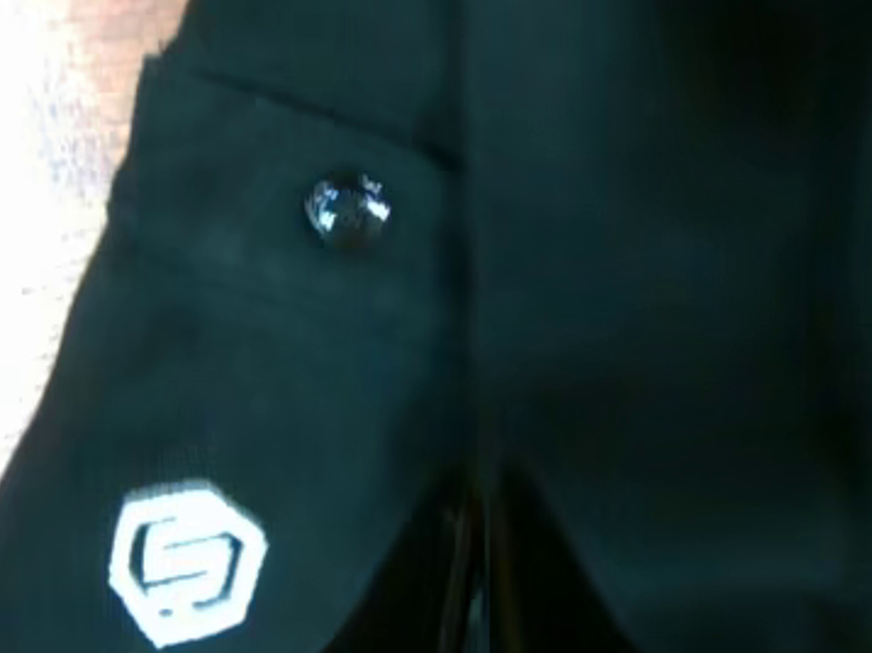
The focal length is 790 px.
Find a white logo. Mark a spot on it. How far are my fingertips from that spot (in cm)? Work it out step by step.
Where the fingertips would meet: at (484, 502), depth ≈ 9.5 cm
White logo: at (183, 581), depth ≈ 16.9 cm
Ahead = object depth - fingertip depth = 16.9 - 9.5 = 7.4 cm
Right of the fingertips ≈ -6.5 cm
Down from the fingertips ≈ 4.3 cm
Distance = sqrt(ahead^2 + right^2 + down^2) = sqrt(7.4^2 + (-6.5)^2 + 4.3^2) = 10.7 cm
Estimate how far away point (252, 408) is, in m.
0.163
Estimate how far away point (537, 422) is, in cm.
18.1
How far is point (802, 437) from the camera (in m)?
0.196
